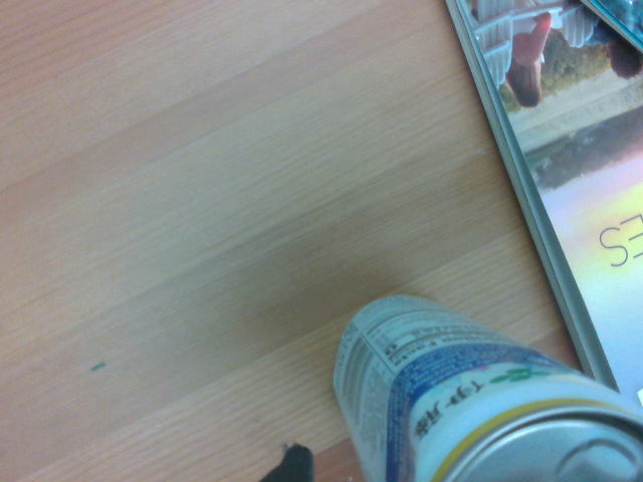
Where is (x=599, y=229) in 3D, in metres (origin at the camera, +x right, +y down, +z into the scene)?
(0.100, -0.002, 0.223)

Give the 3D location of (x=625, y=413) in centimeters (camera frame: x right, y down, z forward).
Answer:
(5.3, 3.1, 10.8)

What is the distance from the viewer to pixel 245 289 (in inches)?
8.83

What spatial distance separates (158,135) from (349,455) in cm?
13.7

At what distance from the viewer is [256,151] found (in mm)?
224

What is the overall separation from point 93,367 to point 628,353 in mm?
194

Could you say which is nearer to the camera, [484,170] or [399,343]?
[399,343]

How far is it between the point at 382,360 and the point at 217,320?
83 mm

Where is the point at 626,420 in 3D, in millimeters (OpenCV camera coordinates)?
(53, 32, 107)

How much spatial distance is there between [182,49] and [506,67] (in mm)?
117

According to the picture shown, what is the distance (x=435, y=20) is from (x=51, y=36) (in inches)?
5.44

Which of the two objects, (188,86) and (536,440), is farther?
(188,86)

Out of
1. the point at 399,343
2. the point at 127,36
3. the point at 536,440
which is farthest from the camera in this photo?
the point at 127,36

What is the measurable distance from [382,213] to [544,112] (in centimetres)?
6.8

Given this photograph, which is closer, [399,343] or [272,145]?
[399,343]

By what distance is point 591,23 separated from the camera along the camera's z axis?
0.725ft

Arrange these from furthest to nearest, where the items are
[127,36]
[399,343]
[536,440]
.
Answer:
[127,36] > [399,343] > [536,440]

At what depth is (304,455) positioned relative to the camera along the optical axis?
0.226 metres

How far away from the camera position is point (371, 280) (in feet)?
0.748

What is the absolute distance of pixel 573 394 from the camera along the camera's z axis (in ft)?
0.364

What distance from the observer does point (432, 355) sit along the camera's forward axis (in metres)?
0.143

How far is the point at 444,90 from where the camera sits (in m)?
0.228

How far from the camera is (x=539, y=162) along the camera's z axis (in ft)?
0.726
